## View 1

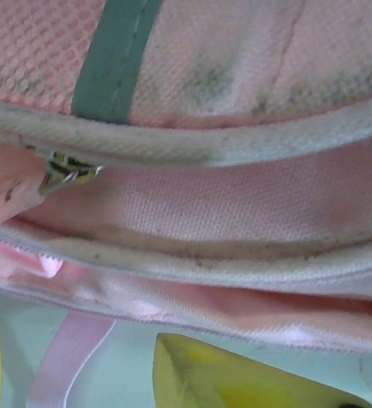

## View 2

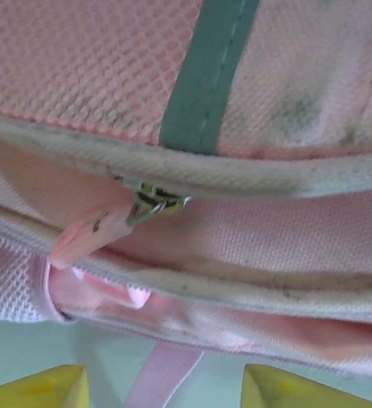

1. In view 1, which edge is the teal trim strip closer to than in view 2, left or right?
left
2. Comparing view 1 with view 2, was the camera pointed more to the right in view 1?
yes
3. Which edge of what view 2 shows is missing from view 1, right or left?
left
